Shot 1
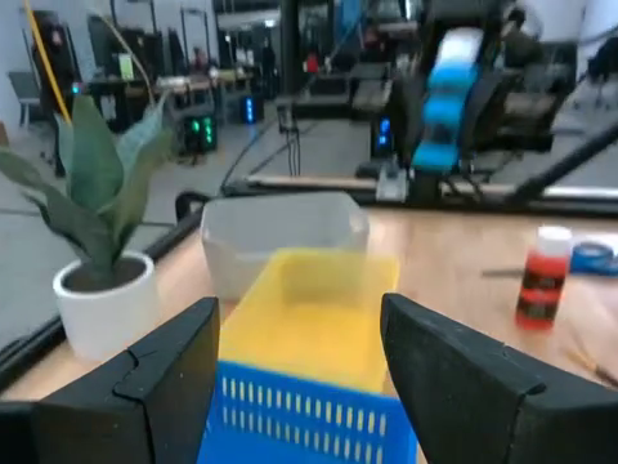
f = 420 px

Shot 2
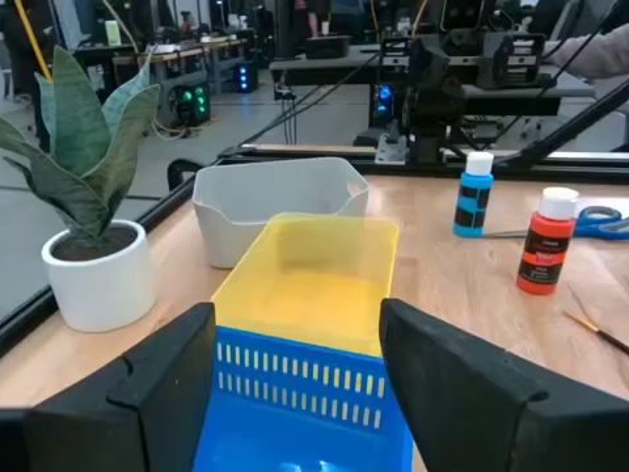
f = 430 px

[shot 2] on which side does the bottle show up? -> Right.
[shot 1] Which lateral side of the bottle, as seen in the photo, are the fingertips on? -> Left.
